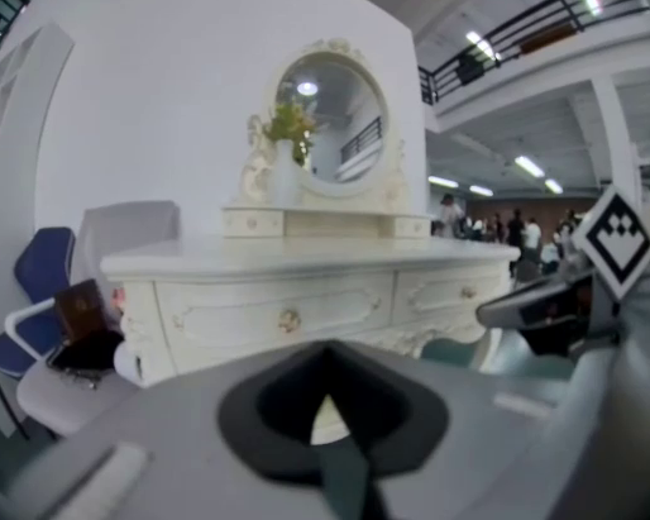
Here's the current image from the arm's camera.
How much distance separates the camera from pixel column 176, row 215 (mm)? Around 545 mm.
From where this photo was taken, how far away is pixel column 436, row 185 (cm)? Around 466.5 cm.
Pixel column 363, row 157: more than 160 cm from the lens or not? No.
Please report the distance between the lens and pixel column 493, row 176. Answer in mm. It's about 4084 mm away.
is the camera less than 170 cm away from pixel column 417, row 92 Yes.
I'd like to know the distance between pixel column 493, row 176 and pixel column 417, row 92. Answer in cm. About 571.9 cm.
